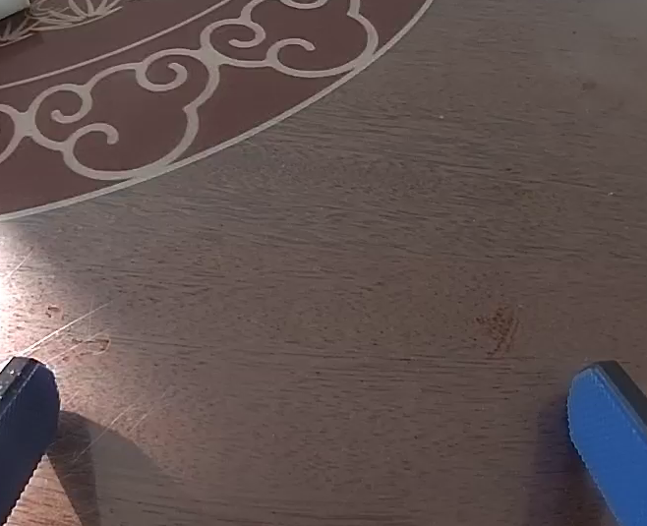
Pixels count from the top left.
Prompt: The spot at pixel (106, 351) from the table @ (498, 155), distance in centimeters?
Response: 10.5 cm.

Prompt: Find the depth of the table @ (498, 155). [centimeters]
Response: 14.9 cm.

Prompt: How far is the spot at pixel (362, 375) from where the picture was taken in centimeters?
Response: 12.0 cm.

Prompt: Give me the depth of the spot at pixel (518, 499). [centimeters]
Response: 10.7 cm.

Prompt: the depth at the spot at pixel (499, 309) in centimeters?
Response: 12.8 cm.

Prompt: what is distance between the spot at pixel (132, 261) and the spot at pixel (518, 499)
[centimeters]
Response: 9.6 cm.

